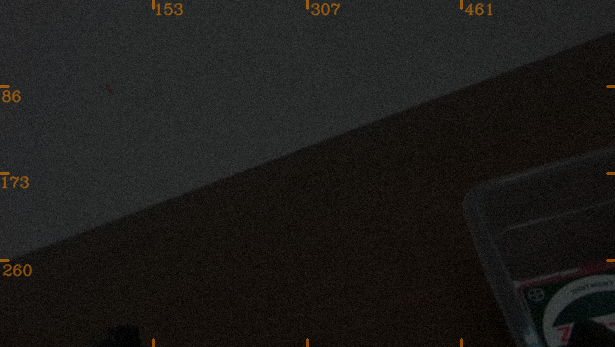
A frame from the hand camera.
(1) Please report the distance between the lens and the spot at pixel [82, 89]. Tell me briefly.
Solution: The camera is 586 millimeters from the spot at pixel [82, 89].
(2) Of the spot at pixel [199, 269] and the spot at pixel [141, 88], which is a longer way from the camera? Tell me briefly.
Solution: The spot at pixel [141, 88] lies farther out.
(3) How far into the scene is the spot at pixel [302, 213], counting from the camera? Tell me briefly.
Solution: 490 millimeters.
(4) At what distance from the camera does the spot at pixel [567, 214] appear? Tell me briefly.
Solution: It's about 246 millimeters away.
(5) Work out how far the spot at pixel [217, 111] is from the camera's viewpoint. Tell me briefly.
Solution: It's roughly 608 millimeters from the lens.
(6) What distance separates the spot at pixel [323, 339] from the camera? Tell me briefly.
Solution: Roughly 324 millimeters.
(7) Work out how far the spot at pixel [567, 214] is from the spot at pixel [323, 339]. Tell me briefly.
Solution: The distance is about 187 millimeters.
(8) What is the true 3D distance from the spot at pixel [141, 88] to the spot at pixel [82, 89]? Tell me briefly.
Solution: Best guess: 72 millimeters.
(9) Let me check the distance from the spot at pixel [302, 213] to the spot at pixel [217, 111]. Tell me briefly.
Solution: 206 millimeters
